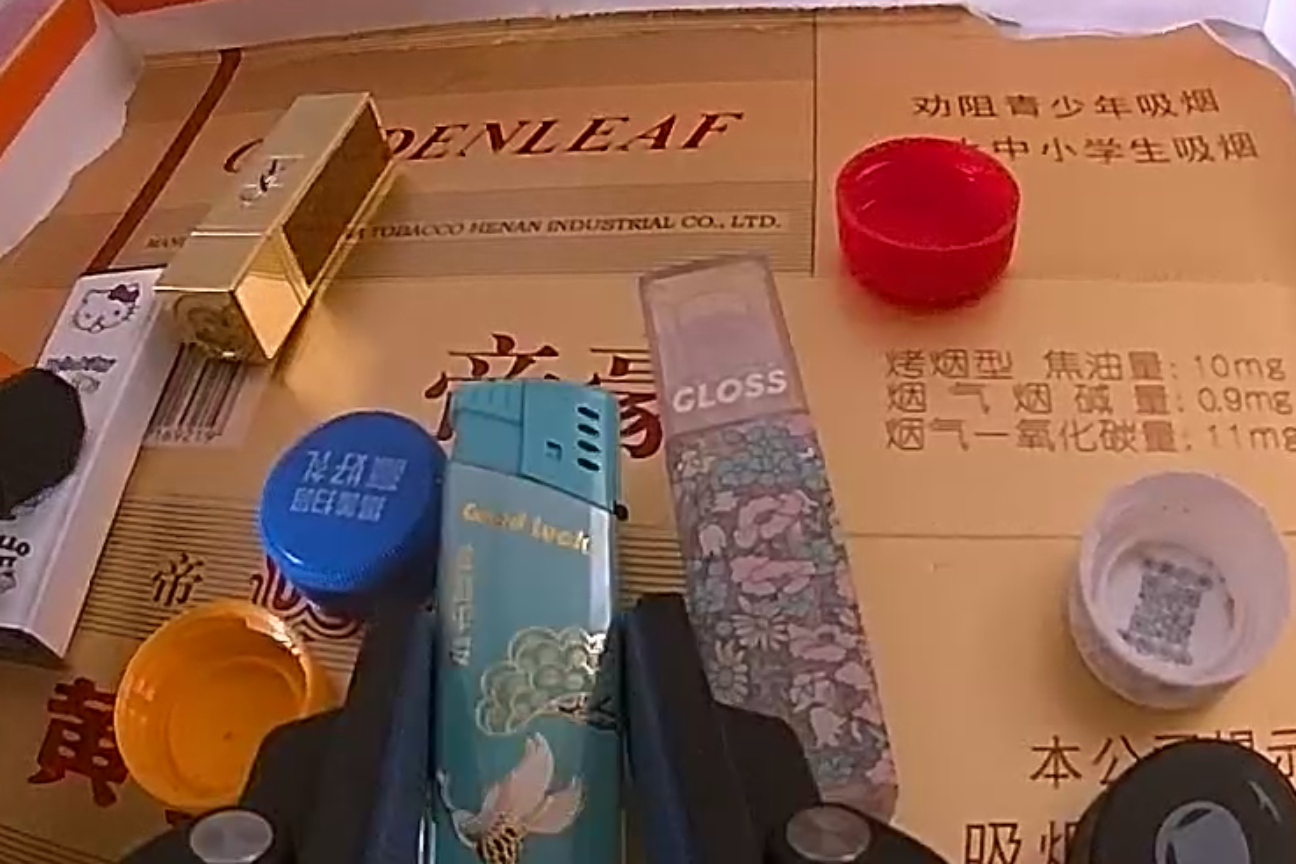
Prompt: What's the as-the-crow-flies distance from the gold block @ 257,260 to the teal lighter @ 529,657 in meters? Format: JSON
Response: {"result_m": 0.092}

Prompt: Do you know how wide the gold block is in meters? Format: JSON
Response: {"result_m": 0.024}

Prompt: the depth at the teal lighter in meters? Format: JSON
Response: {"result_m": 0.118}

Prompt: Depth of the gold block from the viewer in meters? Format: JSON
Response: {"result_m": 0.180}

